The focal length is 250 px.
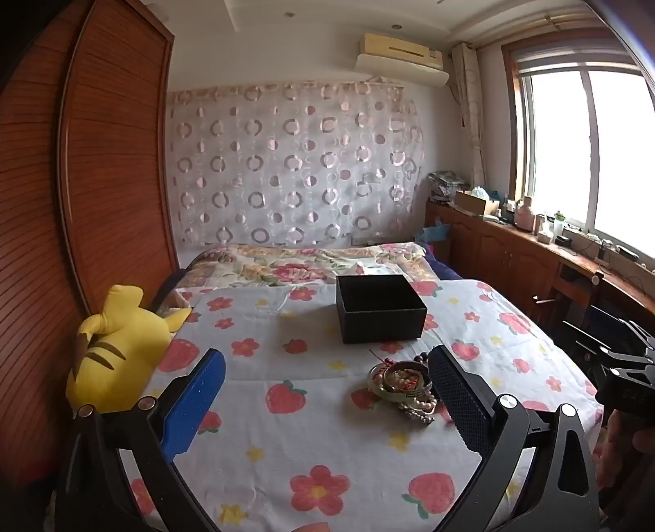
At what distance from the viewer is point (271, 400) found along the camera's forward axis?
10.62 inches

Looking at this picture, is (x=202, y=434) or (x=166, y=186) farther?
(x=166, y=186)

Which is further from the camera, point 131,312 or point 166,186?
point 166,186

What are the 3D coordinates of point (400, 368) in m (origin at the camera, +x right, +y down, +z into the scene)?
(0.093, 0.114, 0.295)

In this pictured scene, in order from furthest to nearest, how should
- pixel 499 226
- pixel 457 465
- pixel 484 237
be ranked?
pixel 484 237, pixel 499 226, pixel 457 465

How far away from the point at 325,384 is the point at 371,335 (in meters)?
0.11

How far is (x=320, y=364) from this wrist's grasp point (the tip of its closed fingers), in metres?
0.22

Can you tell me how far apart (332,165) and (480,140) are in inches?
54.87

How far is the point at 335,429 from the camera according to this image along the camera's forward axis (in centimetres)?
23.4

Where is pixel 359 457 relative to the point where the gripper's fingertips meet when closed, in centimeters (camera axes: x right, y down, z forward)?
(3.3, 14.2, 7.2)

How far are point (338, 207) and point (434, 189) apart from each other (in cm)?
95.4

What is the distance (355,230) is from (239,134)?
1.35m

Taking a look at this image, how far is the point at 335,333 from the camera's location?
393 millimetres

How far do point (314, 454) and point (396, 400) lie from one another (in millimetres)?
107

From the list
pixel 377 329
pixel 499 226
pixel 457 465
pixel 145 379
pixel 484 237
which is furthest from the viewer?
pixel 484 237

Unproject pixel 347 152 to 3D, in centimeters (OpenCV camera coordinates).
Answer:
(17.5, -107.6, 196.1)

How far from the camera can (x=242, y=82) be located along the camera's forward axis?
5.114 feet

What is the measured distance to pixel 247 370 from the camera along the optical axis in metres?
0.31

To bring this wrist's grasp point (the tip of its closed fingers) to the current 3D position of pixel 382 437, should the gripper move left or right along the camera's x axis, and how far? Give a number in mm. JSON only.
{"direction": "right", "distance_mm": 59}

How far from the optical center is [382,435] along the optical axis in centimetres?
22.5

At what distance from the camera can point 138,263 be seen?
0.84 m

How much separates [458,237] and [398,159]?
870mm

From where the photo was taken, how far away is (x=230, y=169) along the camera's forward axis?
1869mm

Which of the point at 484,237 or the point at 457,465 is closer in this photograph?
the point at 457,465

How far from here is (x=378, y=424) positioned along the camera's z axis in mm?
239

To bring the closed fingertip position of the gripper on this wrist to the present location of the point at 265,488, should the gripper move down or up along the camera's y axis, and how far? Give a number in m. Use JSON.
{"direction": "down", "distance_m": 0.159}

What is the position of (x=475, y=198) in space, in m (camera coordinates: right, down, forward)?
(1.130, -0.611, 1.614)
